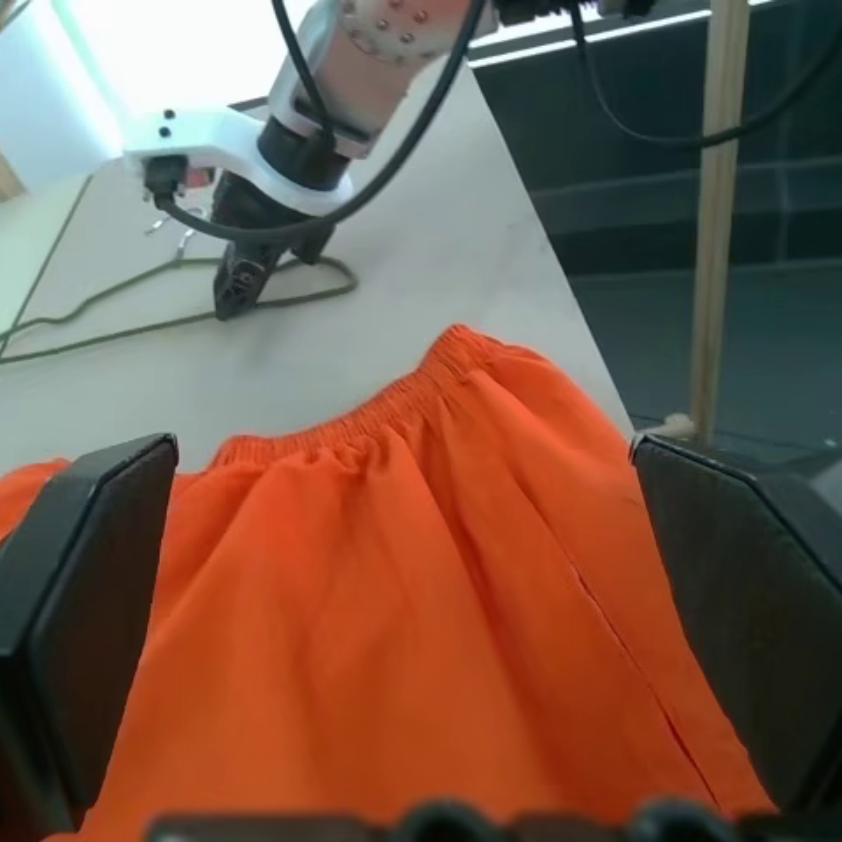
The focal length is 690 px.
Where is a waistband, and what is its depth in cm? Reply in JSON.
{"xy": [462, 349], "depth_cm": 31.5}
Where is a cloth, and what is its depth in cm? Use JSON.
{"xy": [414, 606], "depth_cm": 23.1}
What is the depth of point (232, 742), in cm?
21.9
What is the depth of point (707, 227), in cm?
72.5
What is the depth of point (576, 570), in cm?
22.1
